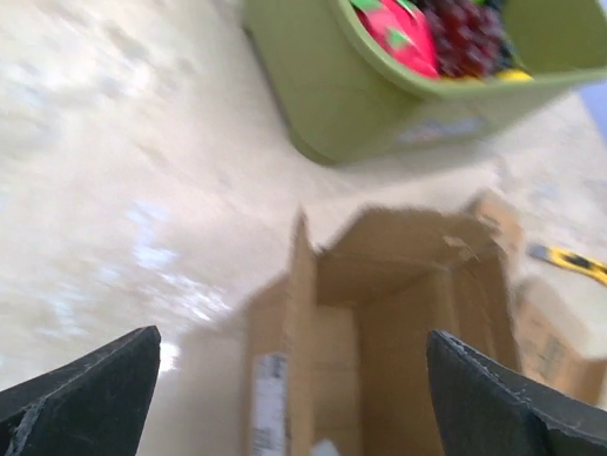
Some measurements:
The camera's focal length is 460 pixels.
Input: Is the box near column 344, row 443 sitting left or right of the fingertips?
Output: Right.
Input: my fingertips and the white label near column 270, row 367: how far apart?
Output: 18.8 cm.
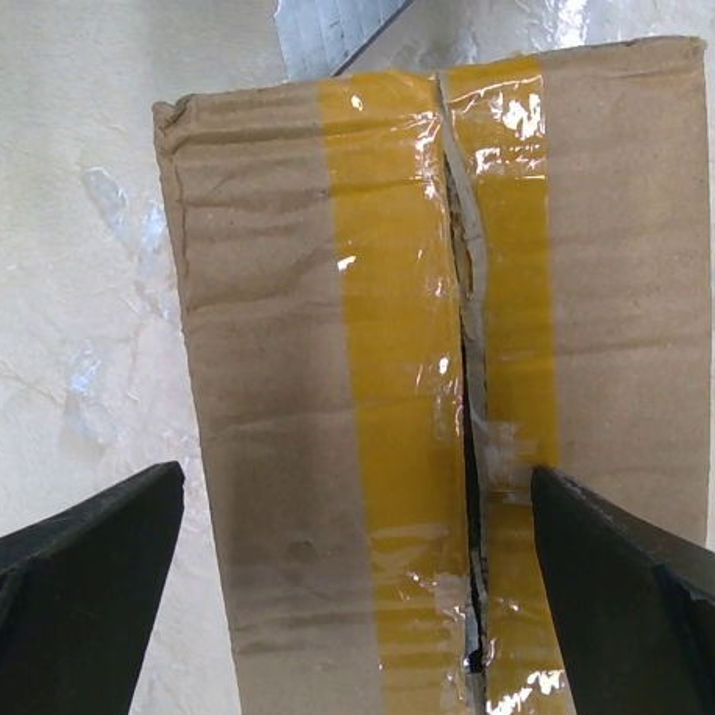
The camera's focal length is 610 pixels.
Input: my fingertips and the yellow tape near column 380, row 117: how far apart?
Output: 8.1 cm.
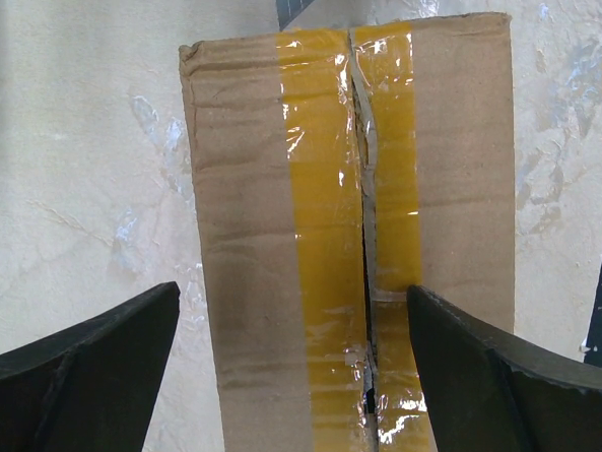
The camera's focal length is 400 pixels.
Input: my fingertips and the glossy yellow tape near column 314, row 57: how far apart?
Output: 8.3 cm.
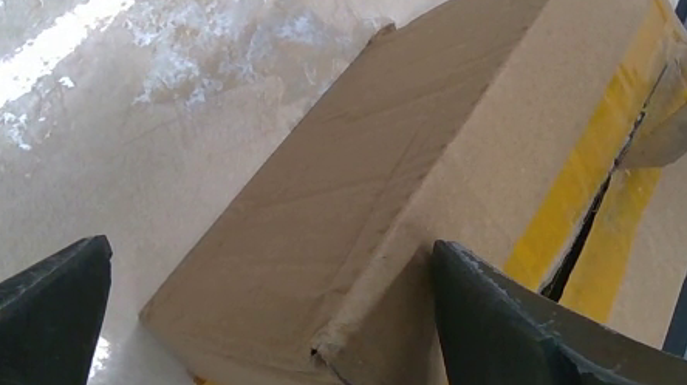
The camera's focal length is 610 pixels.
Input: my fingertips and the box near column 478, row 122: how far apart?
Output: 6.9 cm.
